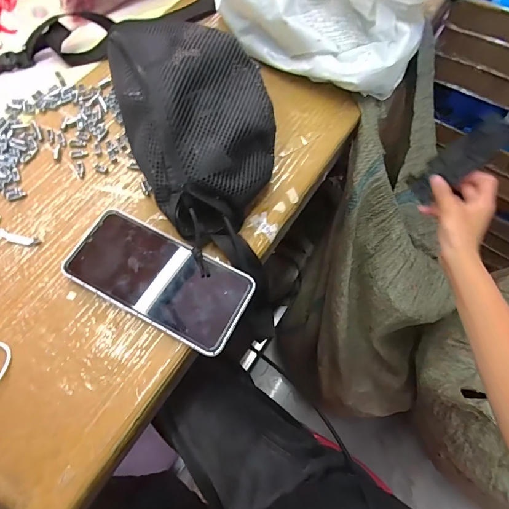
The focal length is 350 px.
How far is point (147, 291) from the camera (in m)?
0.314
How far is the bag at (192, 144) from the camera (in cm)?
35.0
